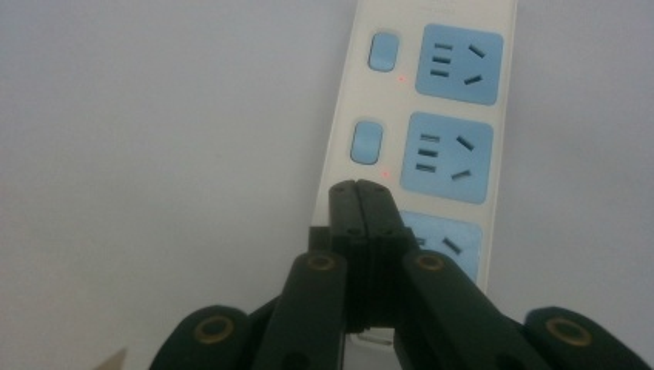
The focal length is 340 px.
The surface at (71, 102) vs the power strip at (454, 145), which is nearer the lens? the power strip at (454, 145)
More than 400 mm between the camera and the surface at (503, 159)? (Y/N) N
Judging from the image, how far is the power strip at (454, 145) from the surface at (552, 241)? roughly 73 mm
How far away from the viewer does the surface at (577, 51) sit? roughly 177 mm
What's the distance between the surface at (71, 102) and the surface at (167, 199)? roughly 79 mm
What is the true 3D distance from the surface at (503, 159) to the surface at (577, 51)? roughly 74 mm
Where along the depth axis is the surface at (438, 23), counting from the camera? roughly 150 mm
